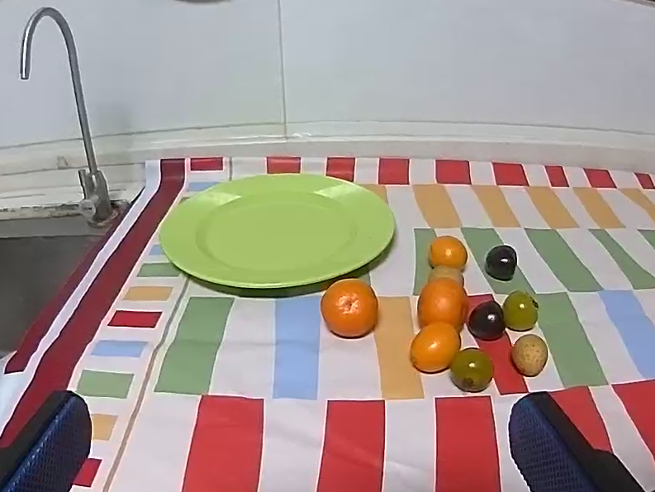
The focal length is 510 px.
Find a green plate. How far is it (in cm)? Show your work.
Pixel: (266, 231)
Edge pixels: (159, 236), (394, 227)
Size in the image = √((394 - 159)² + (236 - 227)²) = 235 px
Physical size ≈ 21.7 cm
Distance = focal length × physical size / size in the image = 510 × 21.7 / 235 = 47.1 cm
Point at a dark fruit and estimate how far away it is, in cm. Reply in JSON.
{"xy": [486, 322], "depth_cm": 33.8}
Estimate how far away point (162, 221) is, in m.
0.53
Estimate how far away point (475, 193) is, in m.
0.56
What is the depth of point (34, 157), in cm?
62.7
